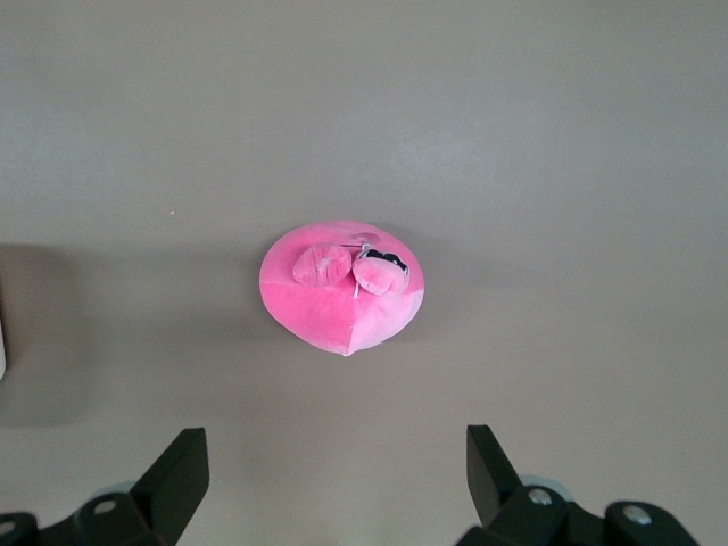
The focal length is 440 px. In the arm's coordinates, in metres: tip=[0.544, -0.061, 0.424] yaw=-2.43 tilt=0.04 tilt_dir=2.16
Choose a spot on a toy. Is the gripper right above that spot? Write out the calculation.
Toy: at (342, 283)
Where the gripper would land: (354, 293)
Error right in the image ≈ -0.011 m
Error up in the image ≈ 0.011 m
Image right, in the arm's axes = (cos(yaw), sin(yaw)) = (cos(-2.43), sin(-2.43)) = (-0.757, -0.653)
Image up, in the arm's axes = (-sin(yaw), cos(yaw)) = (0.653, -0.757)
Move = error right · image right + error up · image up = -0.011 · (-0.757, -0.653) + 0.011 · (0.653, -0.757) = (0.016, -0.001) m
Goal = tip + move = (0.544, -0.061) + (0.016, -0.001) = (0.560, -0.062) m
Distance to move = √(0.016² + (-0.001)²) = 0.016 m
Lined up (within 0.02 m)? 0.016 < 0.02, so yes
